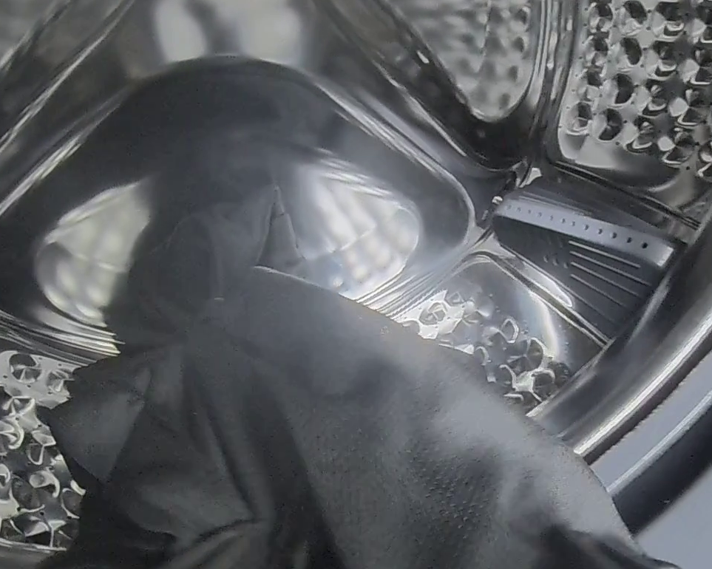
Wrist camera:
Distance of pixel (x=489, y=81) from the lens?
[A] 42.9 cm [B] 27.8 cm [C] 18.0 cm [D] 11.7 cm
B
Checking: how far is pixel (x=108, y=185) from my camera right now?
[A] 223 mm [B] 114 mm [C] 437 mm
A
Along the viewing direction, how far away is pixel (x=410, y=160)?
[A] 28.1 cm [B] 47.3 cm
A
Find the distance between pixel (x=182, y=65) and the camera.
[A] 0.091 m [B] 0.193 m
B
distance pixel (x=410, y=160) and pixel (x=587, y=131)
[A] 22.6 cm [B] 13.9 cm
B
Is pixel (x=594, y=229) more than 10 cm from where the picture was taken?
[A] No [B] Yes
B
